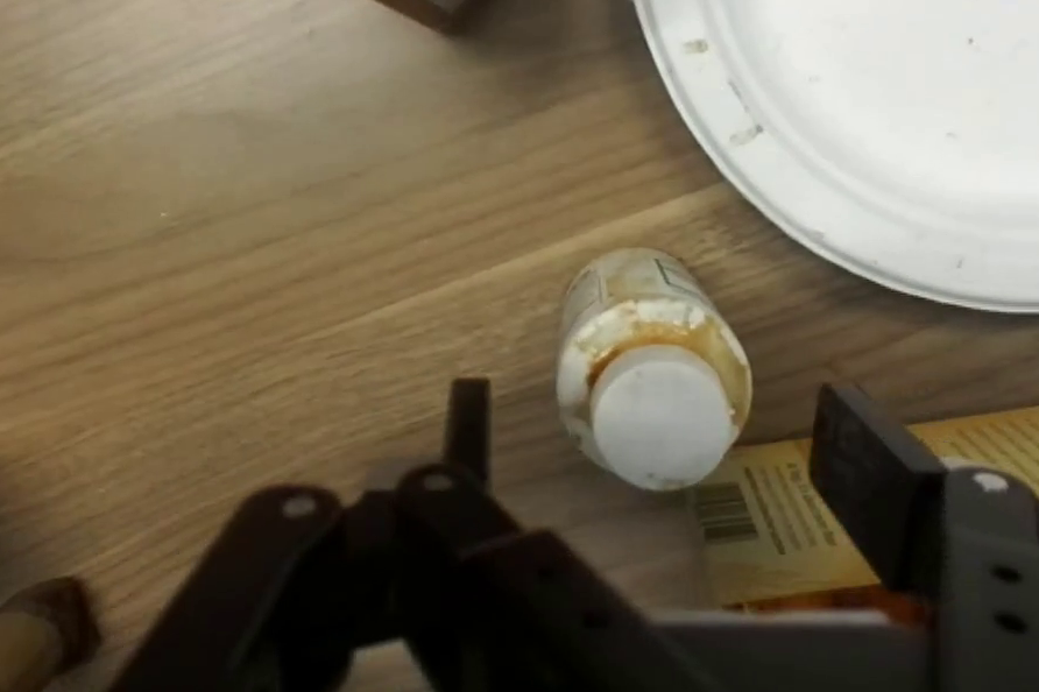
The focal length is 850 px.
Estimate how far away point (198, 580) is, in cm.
10.0
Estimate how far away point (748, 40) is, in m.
0.226
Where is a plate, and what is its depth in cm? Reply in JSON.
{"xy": [948, 50], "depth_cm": 22.8}
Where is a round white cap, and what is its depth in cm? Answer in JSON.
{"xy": [659, 400], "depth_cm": 15.9}
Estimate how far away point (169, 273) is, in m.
0.268
